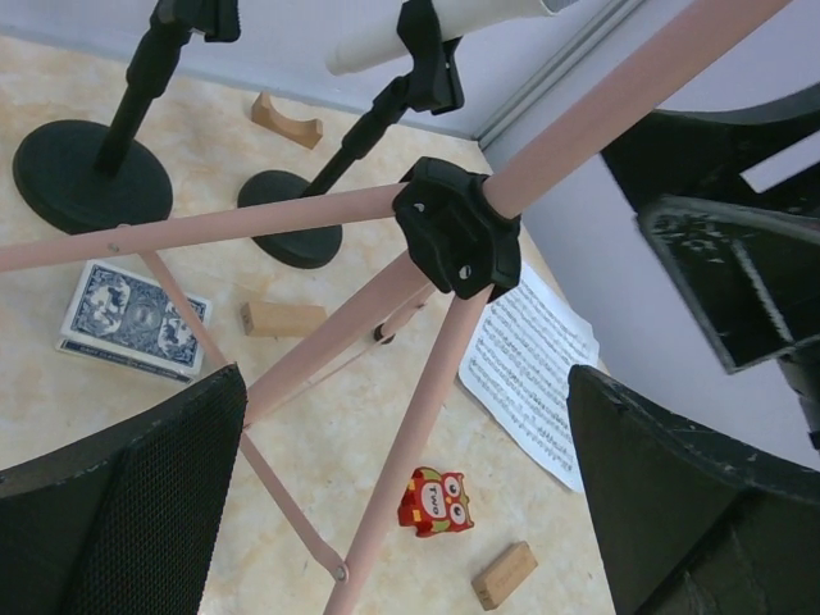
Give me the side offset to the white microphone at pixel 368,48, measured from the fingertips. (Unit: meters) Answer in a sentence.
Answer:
For the fingers to line up with the white microphone at pixel 368,48, the hand should shift 0.031 m to the left.
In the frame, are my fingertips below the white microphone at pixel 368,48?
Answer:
Yes.
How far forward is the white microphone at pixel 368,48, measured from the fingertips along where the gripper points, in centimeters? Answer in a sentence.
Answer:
Measured along the approach axis, the fingertips are short of the white microphone at pixel 368,48 by 35.9 cm.
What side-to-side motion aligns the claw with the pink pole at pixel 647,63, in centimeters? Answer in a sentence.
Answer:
The sideways correction needed to align the end effector with the pink pole at pixel 647,63 is 7.7 cm to the right.
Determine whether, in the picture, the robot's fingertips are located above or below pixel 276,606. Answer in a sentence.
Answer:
The robot's fingertips appear above pixel 276,606 in the picture.
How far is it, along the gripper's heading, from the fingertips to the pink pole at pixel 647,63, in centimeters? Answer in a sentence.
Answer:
Along where the gripper points, the separation between its tips and the pink pole at pixel 647,63 is 9.1 cm.
